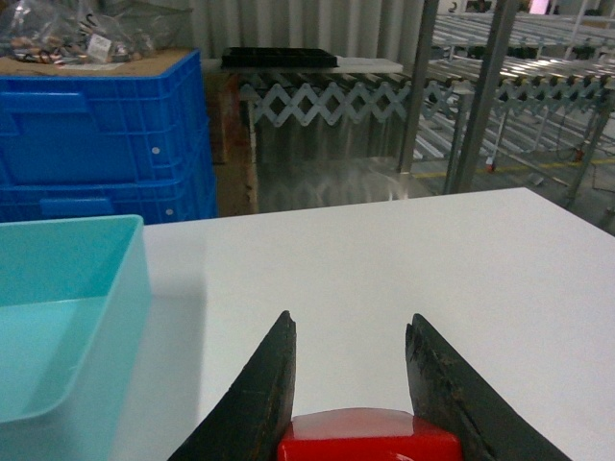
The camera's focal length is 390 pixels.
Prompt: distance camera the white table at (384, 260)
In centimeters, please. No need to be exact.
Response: Measured from the camera, the white table at (384, 260) is 53 centimeters away.

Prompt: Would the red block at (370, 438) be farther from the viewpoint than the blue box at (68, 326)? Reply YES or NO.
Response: NO

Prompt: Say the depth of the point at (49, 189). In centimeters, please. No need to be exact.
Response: The camera is separated from the point at (49, 189) by 59 centimeters.

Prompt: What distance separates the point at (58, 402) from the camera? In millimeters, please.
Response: The range from the camera to the point at (58, 402) is 210 millimeters.

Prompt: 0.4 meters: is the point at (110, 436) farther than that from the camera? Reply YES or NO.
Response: NO

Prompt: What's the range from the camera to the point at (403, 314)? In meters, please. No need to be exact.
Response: The camera is separated from the point at (403, 314) by 0.44 meters.

